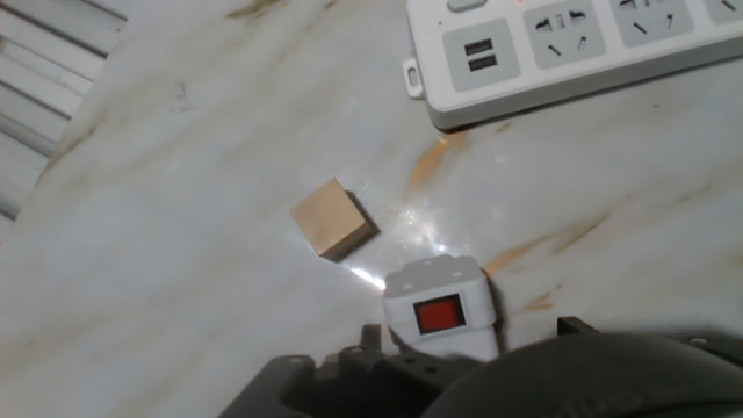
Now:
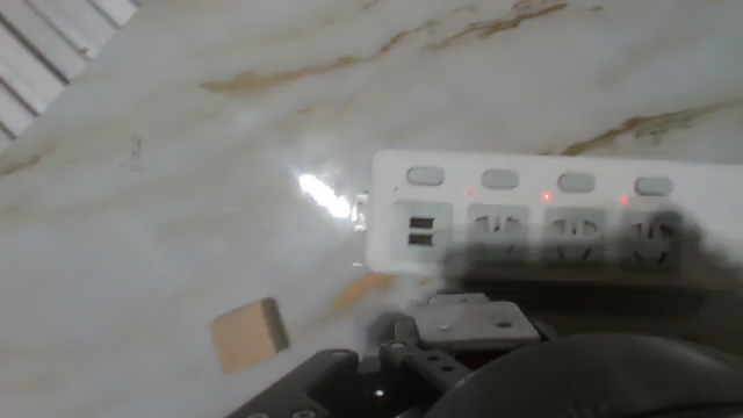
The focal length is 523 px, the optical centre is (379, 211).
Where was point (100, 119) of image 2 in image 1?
[143, 75]
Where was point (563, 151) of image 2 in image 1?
out of view
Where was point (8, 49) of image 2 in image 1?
[50, 44]
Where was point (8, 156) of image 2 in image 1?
[67, 135]
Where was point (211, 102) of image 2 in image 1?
[241, 27]
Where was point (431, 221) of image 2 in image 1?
[488, 42]
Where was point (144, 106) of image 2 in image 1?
[180, 51]
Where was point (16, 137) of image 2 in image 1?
[71, 117]
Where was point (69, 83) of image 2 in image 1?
[108, 55]
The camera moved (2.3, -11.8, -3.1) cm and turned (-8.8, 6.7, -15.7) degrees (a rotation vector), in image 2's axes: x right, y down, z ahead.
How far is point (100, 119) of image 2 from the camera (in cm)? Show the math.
Match in image 1: (143, 75)
Lens distortion: small
Without the rotation = (143, 75) rotated by (8.8, -6.7, 15.7) degrees = (111, -103)
Shift in y = -103 − 119 = -222 px
Pixels from centre = -103 − 211 = -314 px
Depth = (focal length × move down − pixels from centre × move ahead) / shift = (523 × (-11.8) − (-314) × (-3.1)) / (-222) = (-6171.4 − 973.4) / (-222) = -7144.8 / (-222) = 32.2 cm
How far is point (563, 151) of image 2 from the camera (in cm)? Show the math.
Match in image 1: out of view, so can't triangulate
Depth by eye ≈ 32.4 cm
